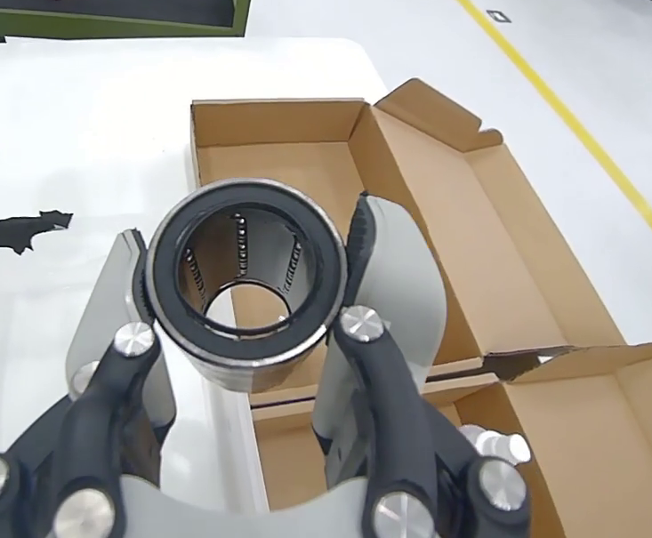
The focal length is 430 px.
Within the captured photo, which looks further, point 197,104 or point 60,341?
point 197,104

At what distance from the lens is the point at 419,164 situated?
496 millimetres

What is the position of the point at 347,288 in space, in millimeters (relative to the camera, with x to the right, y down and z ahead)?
(4, 5, 107)

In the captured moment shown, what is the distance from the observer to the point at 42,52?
19.38 inches

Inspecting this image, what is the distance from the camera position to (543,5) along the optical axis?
7.949 feet

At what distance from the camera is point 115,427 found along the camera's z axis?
70 millimetres

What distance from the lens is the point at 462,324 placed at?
394 millimetres

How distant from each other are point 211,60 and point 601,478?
63.8cm

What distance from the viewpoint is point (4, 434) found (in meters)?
0.304

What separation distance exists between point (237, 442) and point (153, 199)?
0.899 ft

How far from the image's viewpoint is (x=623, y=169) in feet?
5.917

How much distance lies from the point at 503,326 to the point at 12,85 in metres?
0.622

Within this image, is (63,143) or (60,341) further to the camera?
(63,143)

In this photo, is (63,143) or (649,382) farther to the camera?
(649,382)

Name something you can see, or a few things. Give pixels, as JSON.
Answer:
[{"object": "cylindrical bearing", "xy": [245, 320]}]

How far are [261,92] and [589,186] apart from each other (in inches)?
61.31

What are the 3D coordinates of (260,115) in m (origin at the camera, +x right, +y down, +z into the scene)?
(-0.078, -0.177, 0.469)

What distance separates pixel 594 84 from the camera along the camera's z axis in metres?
2.094
